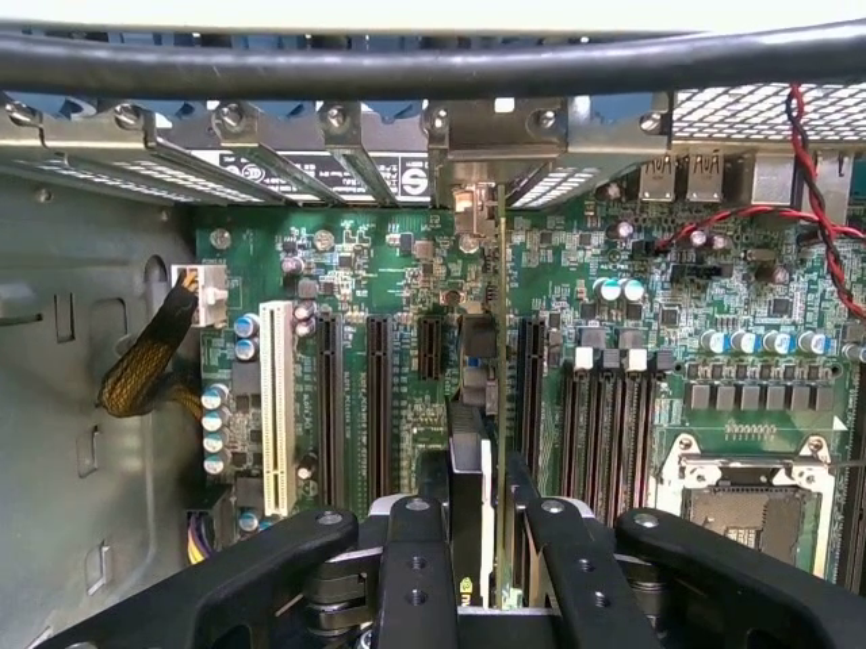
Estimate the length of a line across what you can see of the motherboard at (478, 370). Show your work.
True span ≈ 27.4 cm
Edge pixels: (202, 351), (857, 397)
Span in pixels = sqrt((857 - 202)^2 + (397 - 351)^2) = 657 px
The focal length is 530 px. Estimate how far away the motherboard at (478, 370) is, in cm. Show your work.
Distance = focal length * true span / span in pixels = 530 * 27.4 / 657 = 22.1 cm
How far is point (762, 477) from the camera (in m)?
0.22
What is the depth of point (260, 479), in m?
0.22
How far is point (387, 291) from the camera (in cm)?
21.7
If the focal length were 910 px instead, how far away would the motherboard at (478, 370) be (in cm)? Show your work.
Distance = focal length * true span / span in pixels = 910 * 27.4 / 657 = 38.0 cm
